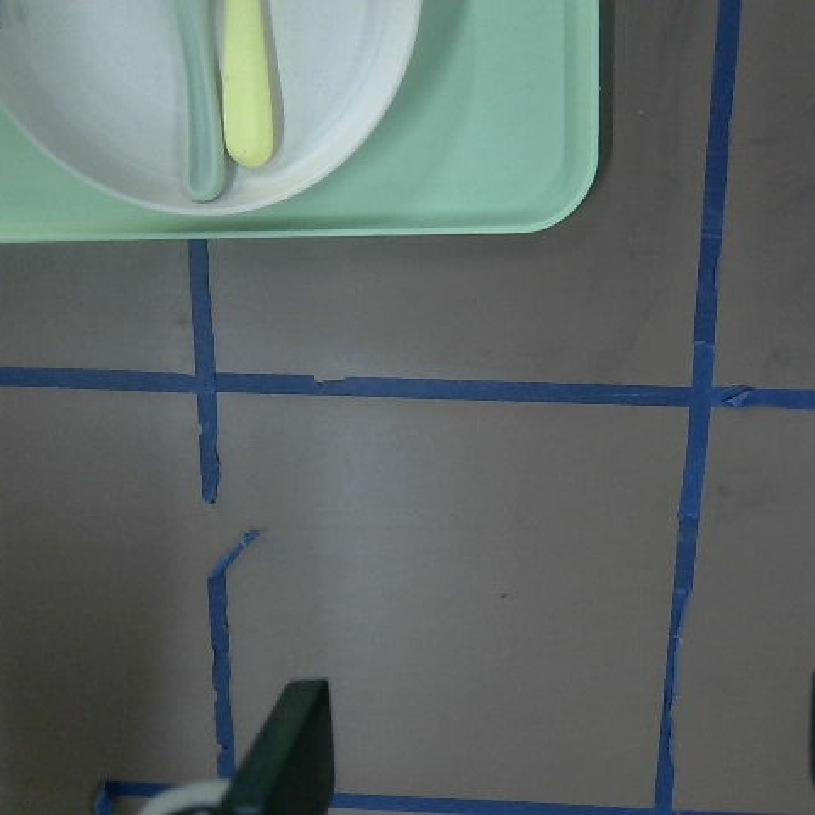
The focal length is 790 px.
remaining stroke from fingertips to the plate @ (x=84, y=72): 8.4 inches
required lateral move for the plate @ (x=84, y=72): Left
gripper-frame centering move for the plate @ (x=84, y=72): Left: 8.1 inches and up: 7.5 inches
